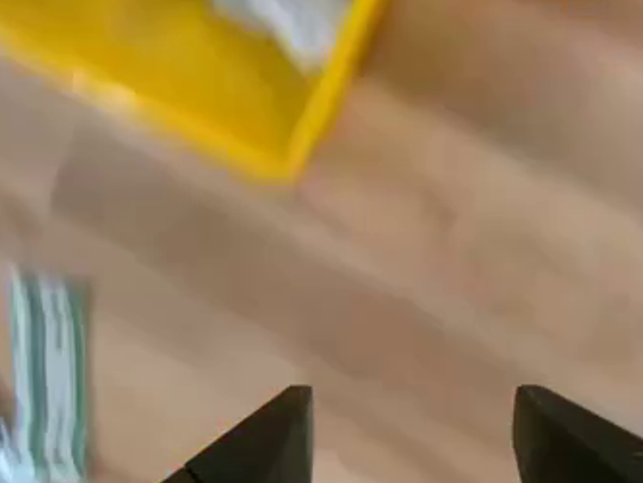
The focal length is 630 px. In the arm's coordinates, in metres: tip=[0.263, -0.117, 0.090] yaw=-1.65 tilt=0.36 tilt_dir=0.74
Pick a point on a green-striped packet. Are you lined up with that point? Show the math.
Green-striped packet: pixel (49, 300)
Going straight down, the gripper lands at: (475, 324)
Offset right in the picture ≈ -0.158 m
Offset up in the picture ≈ 0.005 m
Picture right, in the arm's axes = (cos(yaw), sin(yaw)) = (cos(-1.65), sin(-1.65)) = (-0.079, -0.997)
Picture up, in the arm's axes = (-sin(yaw), cos(yaw)) = (0.997, -0.079)
Move = offset right × picture right + offset up × picture up = -0.158 × (-0.079, -0.997) + 0.005 × (0.997, -0.079) = (0.017, 0.157) m
New position = tip + move = (0.263, -0.117) + (0.017, 0.157) = (0.280, 0.040) m
Distance to move = √(0.017² + 0.157²) = 0.158 m
Lined up (within 0.02 m)? 0.158 ≥ 0.02, so no
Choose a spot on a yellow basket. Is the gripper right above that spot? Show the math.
Yellow basket: pixel (134, 41)
Going straight down, the gripper lands at: (475, 324)
Offset right in the picture ≈ -0.117 m
Offset up in the picture ≈ 0.095 m
Picture right, in the arm's axes = (cos(yaw), sin(yaw)) = (cos(-1.65), sin(-1.65)) = (-0.079, -0.997)
Picture up, in the arm's axes = (-sin(yaw), cos(yaw)) = (0.997, -0.079)
Move = offset right × picture right + offset up × picture up = -0.117 × (-0.079, -0.997) + 0.095 × (0.997, -0.079) = (0.104, 0.109) m
New position = tip + move = (0.263, -0.117) + (0.104, 0.109) = (0.367, -0.008) m
Distance to move = √(0.104² + 0.109²) = 0.151 m
Lined up (within 0.02 m)? 0.151 ≥ 0.02, so no
